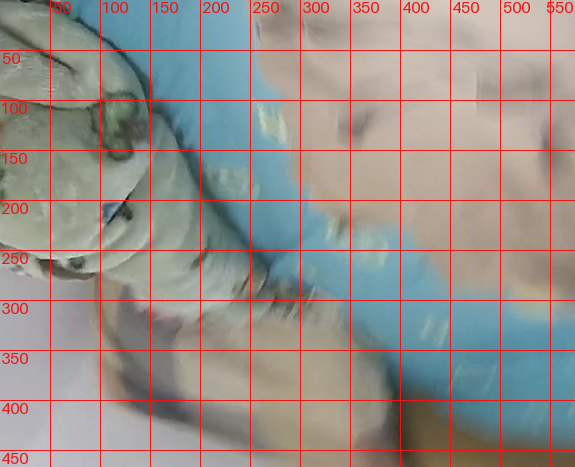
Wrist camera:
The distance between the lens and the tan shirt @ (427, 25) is 32.7 cm.
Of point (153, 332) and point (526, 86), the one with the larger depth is point (153, 332).
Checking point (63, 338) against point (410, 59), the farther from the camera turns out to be point (63, 338).
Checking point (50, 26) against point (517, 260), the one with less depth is point (517, 260).
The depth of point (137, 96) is 62.3 cm.
